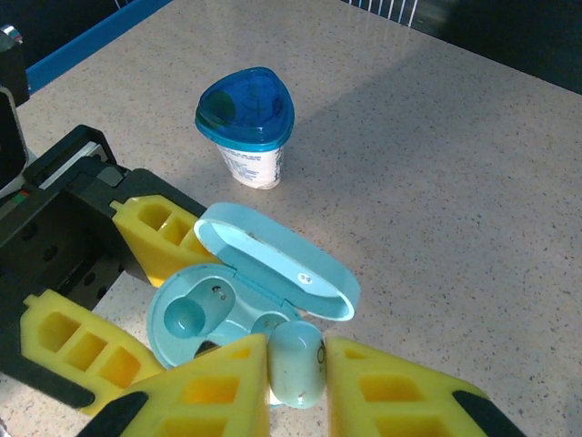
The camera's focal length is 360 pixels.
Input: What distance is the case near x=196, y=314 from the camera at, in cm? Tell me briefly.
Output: The case near x=196, y=314 sits 12.2 centimetres from the camera.
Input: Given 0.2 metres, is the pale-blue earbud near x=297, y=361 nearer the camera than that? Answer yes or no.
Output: yes
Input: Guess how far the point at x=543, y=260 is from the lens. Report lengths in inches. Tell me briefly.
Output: The point at x=543, y=260 has a depth from the camera of 14.4 inches.
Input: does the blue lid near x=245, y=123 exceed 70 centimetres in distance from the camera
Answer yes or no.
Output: no
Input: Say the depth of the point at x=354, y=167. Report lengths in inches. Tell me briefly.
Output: The depth of the point at x=354, y=167 is 17.0 inches.
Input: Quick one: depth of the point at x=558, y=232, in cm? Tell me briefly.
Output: The camera is separated from the point at x=558, y=232 by 37.9 centimetres.
